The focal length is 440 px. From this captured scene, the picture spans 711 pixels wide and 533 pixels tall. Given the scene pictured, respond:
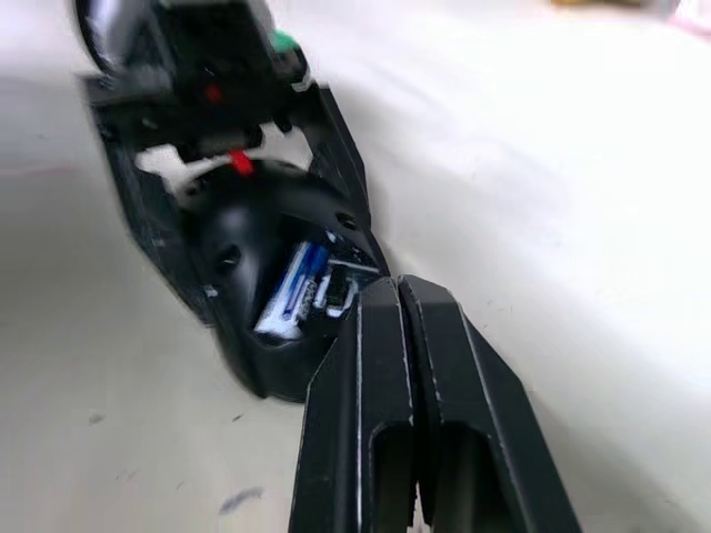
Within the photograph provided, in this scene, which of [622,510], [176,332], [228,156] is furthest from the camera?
[228,156]

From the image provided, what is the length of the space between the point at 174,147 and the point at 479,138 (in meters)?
0.155

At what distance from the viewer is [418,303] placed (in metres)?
0.078

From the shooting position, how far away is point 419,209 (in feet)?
0.609

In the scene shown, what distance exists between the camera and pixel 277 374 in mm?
121

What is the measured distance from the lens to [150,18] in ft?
0.441

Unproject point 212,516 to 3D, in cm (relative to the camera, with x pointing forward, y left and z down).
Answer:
(9.8, 3.2, 5.8)

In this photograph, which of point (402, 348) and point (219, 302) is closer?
point (402, 348)

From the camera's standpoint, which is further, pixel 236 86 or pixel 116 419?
pixel 236 86

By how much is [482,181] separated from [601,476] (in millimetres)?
133

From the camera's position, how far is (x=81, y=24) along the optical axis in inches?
6.21

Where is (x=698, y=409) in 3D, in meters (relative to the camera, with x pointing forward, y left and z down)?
(0.123, -0.099, 0.042)

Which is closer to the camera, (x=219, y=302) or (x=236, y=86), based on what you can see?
(x=219, y=302)

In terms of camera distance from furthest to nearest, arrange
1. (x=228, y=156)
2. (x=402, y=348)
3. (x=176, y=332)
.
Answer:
(x=228, y=156)
(x=176, y=332)
(x=402, y=348)

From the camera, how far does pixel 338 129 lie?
17.0 cm

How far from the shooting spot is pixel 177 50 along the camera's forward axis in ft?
0.445

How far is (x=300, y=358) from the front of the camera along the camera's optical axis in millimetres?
120

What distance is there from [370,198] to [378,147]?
44mm

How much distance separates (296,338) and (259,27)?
0.347ft

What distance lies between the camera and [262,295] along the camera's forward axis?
0.412ft

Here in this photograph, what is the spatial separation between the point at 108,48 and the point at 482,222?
0.510 ft

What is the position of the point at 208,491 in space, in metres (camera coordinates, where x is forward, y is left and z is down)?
(0.102, 0.035, 0.054)

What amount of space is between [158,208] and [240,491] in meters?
0.085
